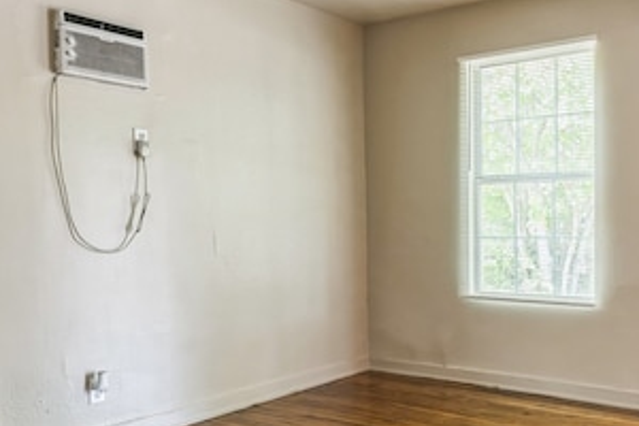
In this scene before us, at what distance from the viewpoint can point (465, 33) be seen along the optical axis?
433cm

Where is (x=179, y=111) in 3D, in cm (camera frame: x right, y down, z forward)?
(-73, -55, 384)

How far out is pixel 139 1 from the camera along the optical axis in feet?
12.0

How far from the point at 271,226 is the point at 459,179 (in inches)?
49.3

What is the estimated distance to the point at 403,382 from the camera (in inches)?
176

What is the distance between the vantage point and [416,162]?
15.1 ft

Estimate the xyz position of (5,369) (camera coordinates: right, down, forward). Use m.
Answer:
(-1.31, 0.67, 3.18)

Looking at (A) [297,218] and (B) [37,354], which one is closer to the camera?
(B) [37,354]

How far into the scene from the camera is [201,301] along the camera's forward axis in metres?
3.93

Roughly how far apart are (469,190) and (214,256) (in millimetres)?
1677

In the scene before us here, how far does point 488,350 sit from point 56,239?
2.57 metres

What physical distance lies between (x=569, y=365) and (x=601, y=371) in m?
0.20

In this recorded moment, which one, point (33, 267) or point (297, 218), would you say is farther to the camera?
point (297, 218)

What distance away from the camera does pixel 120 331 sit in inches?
141

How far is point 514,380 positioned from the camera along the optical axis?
162 inches

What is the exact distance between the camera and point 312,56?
15.0 ft

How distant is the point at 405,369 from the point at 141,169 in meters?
2.26

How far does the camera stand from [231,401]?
4.05 metres

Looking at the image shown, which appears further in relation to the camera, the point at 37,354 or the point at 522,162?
the point at 522,162

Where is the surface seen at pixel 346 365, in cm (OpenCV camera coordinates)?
(21, 107, 477)

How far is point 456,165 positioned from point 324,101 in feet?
3.33
